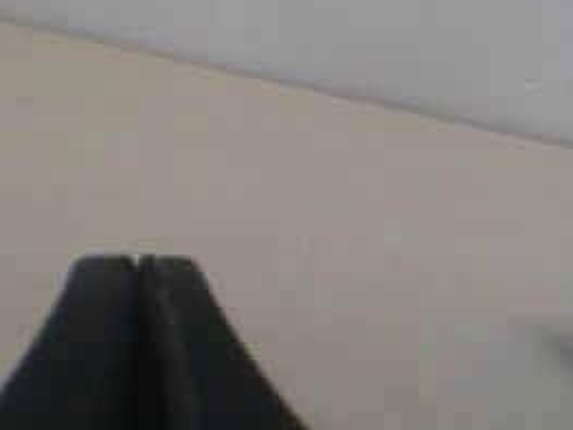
- What's the camera's distance to point (231, 409)?
A) 88 mm B) 46 mm C) 25 mm D) 166 mm
- A)
- please estimate depth for point (106, 139)
A) 1056 mm B) 347 mm C) 199 mm D) 606 mm
- D)
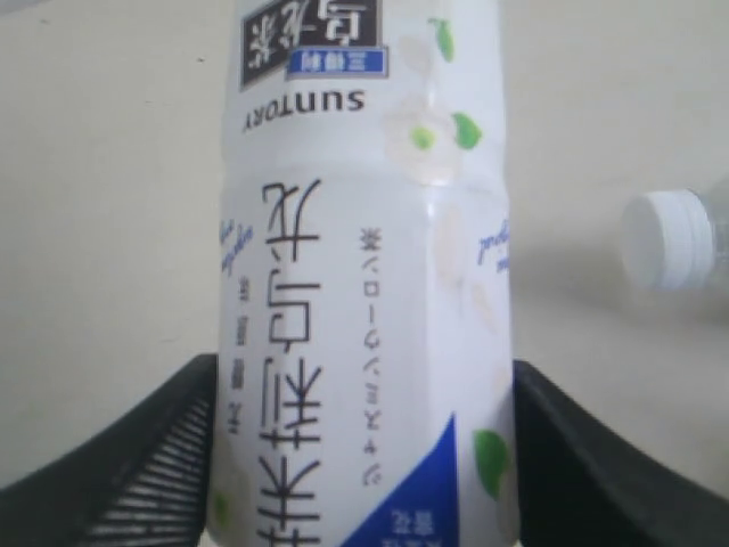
- What's the camera's distance to the Suntory bottle at (365, 286)?
A) 149 mm B) 96 mm C) 231 mm
- B)
- please estimate depth for point (377, 235)
A) 824 mm B) 97 mm C) 404 mm D) 199 mm
- B)
